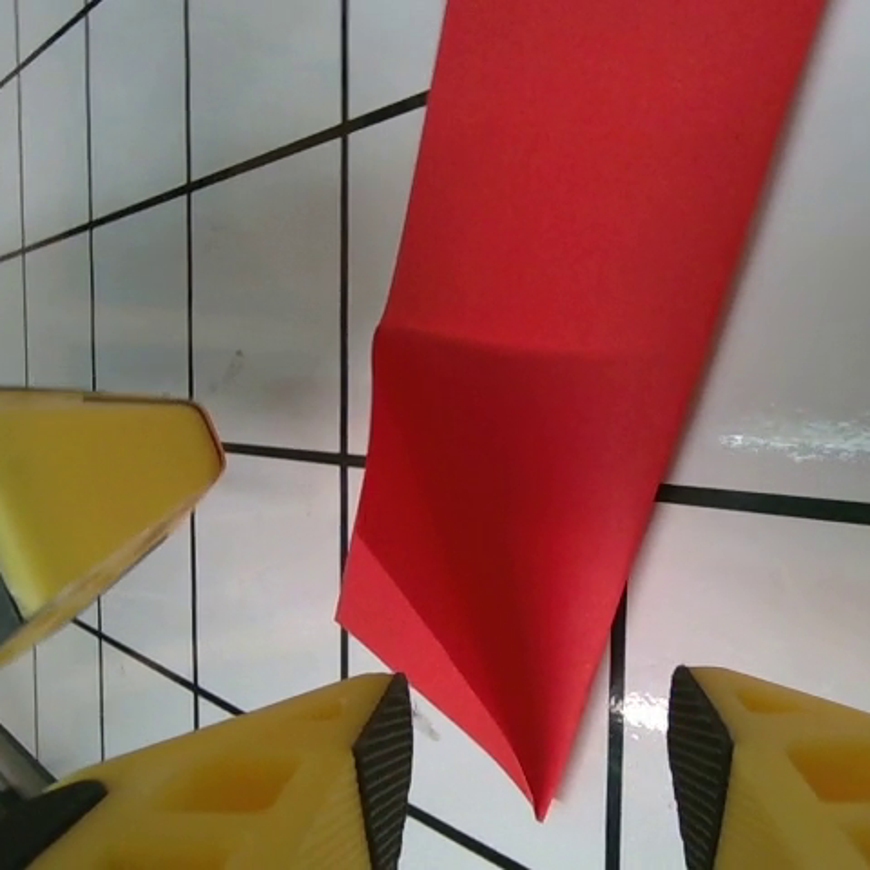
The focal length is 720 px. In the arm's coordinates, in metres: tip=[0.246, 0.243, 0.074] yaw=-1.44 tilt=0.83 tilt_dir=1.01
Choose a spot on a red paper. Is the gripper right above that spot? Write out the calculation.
Red paper: at (604, 131)
Where the gripper would land: (744, 618)
Offset right in the picture ≈ -0.026 m
Offset up in the picture ≈ 0.103 m
Picture right, in the arm's axes = (cos(yaw), sin(yaw)) = (cos(-1.44), sin(-1.44)) = (0.130, -0.991)
Picture up, in the arm's axes = (-sin(yaw), cos(yaw)) = (0.991, 0.130)
Move = offset right * picture right + offset up * picture up = -0.026 * (0.130, -0.991) + 0.103 * (0.991, 0.130) = (0.099, 0.039) m
Target = tip + move = (0.246, 0.243) + (0.099, 0.039) = (0.345, 0.282) m
Length of the move = sqrt(0.099^2 + 0.039^2) = 0.106 m
Lined up (within 0.02 m)? 0.106 >= 0.02, so no
